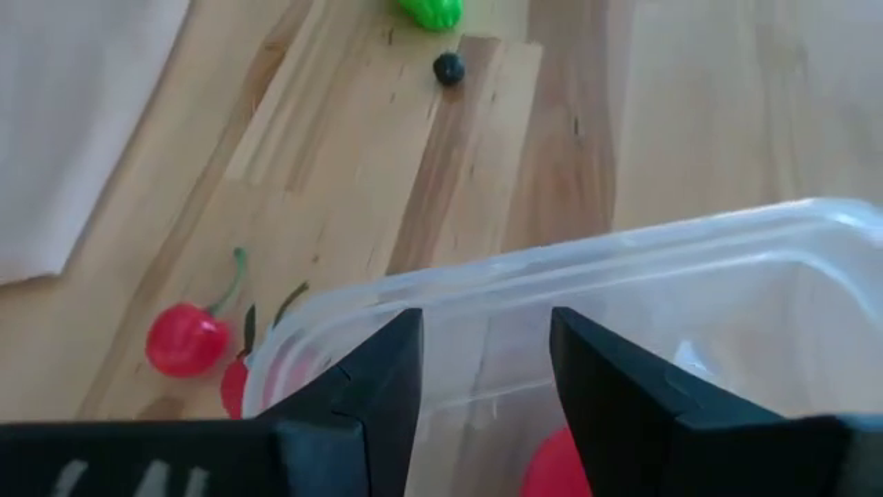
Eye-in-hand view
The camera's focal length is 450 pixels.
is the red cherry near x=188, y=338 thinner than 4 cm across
yes
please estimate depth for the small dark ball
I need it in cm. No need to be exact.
22 cm
